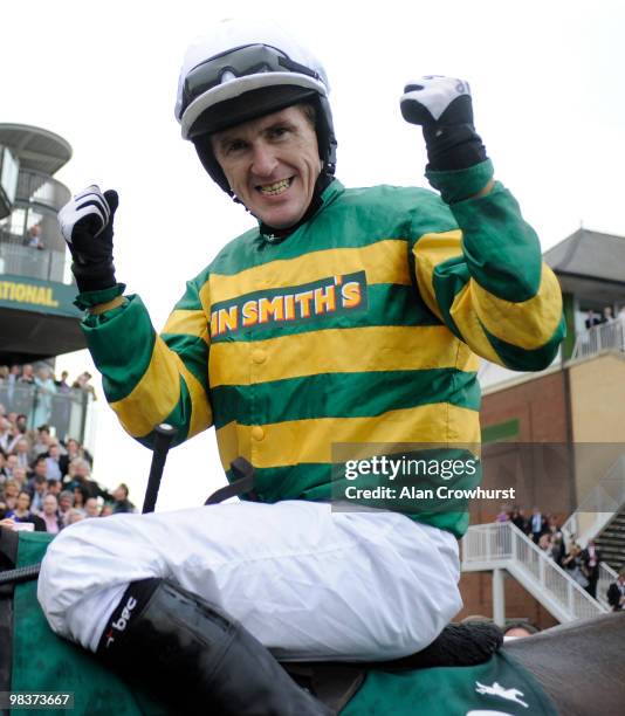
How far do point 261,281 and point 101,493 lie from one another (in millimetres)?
9610

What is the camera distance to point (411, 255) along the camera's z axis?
92.8 inches

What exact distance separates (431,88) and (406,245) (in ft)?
1.54

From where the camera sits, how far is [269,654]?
1808 mm

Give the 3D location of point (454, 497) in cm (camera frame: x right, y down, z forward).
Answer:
(34, 33, 222)

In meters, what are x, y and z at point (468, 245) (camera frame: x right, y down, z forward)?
(0.34, -0.24, 2.04)

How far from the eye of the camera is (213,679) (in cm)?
172

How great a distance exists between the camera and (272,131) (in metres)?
2.47

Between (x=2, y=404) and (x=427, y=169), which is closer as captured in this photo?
(x=427, y=169)

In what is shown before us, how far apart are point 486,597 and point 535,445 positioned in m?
18.8

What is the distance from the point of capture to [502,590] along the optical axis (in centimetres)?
1902

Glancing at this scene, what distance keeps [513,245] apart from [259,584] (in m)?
0.89

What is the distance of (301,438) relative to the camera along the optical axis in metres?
2.28

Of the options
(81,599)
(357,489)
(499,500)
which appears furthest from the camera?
(499,500)

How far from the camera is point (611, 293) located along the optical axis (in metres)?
24.2

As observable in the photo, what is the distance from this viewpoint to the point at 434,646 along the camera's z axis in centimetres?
219

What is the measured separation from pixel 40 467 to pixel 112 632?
31.9ft

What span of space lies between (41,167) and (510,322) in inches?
974

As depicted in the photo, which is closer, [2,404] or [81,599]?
[81,599]

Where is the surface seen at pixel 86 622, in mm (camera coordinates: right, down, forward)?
(-428, 501, 1776)

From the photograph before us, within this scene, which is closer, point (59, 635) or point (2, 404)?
point (59, 635)

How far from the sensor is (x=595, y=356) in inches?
855

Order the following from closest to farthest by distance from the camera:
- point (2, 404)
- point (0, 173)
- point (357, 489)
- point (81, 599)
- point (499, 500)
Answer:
point (81, 599), point (357, 489), point (499, 500), point (2, 404), point (0, 173)
